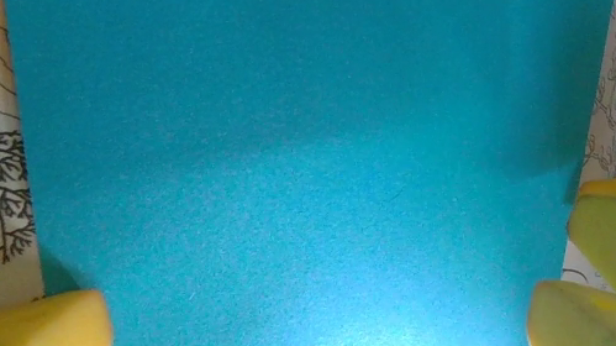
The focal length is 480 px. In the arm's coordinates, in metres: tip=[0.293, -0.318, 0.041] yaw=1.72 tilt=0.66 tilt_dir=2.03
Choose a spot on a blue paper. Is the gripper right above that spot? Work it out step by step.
Blue paper: at (308, 79)
Spot straight below the gripper: (255, 258)
Gap right in the picture: about 0.015 m
Gap up in the picture: about 0.041 m
Picture right, in the arm's axes = (cos(yaw), sin(yaw)) = (cos(1.72), sin(1.72)) = (-0.149, 0.989)
Picture up, in the arm's axes = (-sin(yaw), cos(yaw)) = (-0.989, -0.149)
Move = gap right * picture right + gap up * picture up = 0.015 * (-0.149, 0.989) + 0.041 * (-0.989, -0.149) = (-0.043, 0.009) m
New position = tip + move = (0.293, -0.318) + (-0.043, 0.009) = (0.250, -0.309) m
Length of the move = sqrt((-0.043)^2 + 0.009^2) = 0.044 m
Lined up (within 0.02 m)? 0.044 >= 0.02, so no
